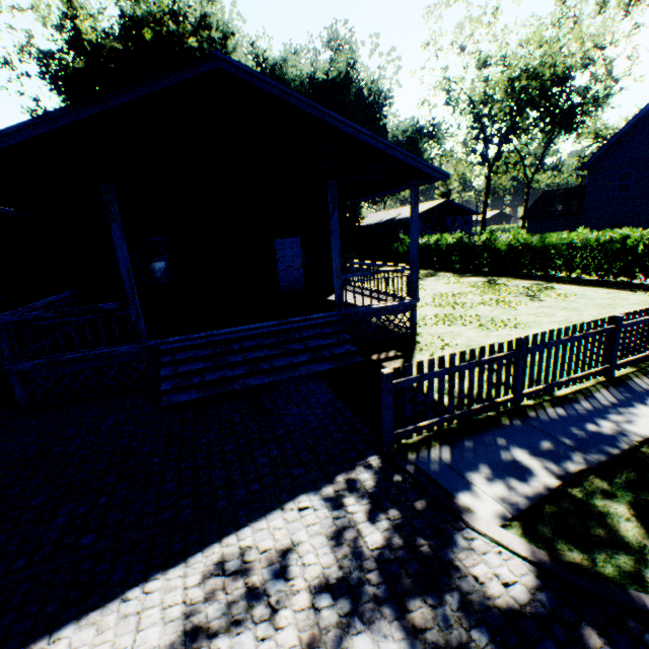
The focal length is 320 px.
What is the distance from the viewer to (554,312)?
36.8 ft

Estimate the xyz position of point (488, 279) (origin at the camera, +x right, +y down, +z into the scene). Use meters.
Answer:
(9.60, -2.64, 19.02)

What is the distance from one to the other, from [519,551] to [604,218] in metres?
31.8

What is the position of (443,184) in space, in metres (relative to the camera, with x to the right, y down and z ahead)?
(25.38, -29.92, 69.12)

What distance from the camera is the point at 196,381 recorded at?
22.6ft

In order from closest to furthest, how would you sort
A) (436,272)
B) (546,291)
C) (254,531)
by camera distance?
1. (254,531)
2. (546,291)
3. (436,272)

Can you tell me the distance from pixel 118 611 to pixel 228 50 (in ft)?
161

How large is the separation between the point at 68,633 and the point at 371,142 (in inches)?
365

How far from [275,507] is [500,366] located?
402 cm

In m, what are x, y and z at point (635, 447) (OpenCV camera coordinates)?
(4.15, 1.65, 4.34)

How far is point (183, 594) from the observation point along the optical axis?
3.00 meters

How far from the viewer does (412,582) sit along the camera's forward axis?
293 cm

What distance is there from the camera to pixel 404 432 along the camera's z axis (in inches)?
189

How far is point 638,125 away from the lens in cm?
2266

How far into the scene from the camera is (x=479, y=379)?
5176 mm

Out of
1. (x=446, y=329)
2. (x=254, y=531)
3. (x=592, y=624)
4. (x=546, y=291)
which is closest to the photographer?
(x=592, y=624)

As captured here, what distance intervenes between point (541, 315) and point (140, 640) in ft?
40.9

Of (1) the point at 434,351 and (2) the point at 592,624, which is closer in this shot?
(2) the point at 592,624

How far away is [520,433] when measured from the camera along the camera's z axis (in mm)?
4805

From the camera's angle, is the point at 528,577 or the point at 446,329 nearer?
the point at 528,577

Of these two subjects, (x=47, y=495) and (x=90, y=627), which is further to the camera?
(x=47, y=495)

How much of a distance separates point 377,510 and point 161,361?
5503 millimetres

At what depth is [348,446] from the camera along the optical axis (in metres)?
4.97
